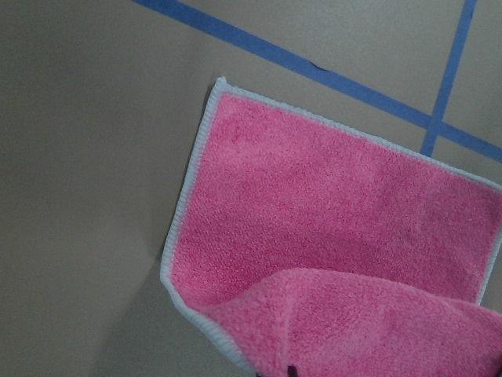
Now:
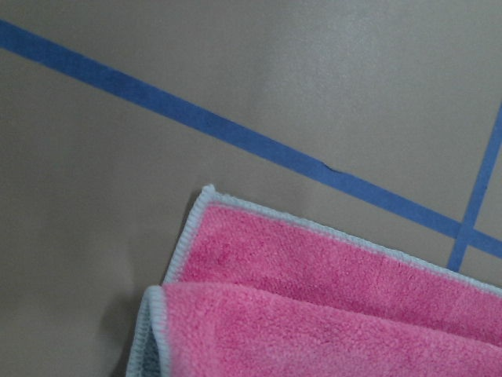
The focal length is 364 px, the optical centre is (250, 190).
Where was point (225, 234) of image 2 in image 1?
[236, 118]
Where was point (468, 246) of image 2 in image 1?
[438, 136]
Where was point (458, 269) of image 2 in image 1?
[430, 155]
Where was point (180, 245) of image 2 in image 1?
[202, 127]
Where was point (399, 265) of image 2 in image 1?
[379, 148]
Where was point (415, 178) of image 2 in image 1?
[389, 76]
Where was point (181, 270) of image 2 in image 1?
[204, 146]
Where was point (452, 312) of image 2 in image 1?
[427, 189]
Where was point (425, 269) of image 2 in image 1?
[401, 153]
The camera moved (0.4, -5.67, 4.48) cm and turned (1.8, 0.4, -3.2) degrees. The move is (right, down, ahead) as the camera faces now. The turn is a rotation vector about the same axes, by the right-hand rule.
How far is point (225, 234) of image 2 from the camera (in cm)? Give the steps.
Same point in image 1: (236, 118)
Lens distortion: small
With the camera's turn undone = (236, 118) rotated by (-1.8, -0.4, 3.2) degrees = (237, 129)
Shift in y = 129 - 234 = -105 px
Pixels from centre = 129 - 190 = -61 px
Depth = (focal length * move down - pixels from centre * move ahead) / shift = (364 * (-5.67) - (-61) * 4.48) / (-105) = (-2063.88 - (-273.28)) / (-105) = -1790.6 / (-105) = 17.1 cm
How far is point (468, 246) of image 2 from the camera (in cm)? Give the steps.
Same point in image 1: (438, 136)
Lens distortion: small
With the camera's turn undone = (438, 136) rotated by (-1.8, -0.4, 3.2) degrees = (436, 158)
Shift in y = 158 - 246 = -88 px
Pixels from centre = 158 - 190 = -32 px
Depth = (focal length * move down - pixels from centre * move ahead) / shift = (364 * (-5.67) - (-32) * 4.48) / (-88) = (-2063.88 - (-143.36)) / (-88) = -1920.52 / (-88) = 21.8 cm
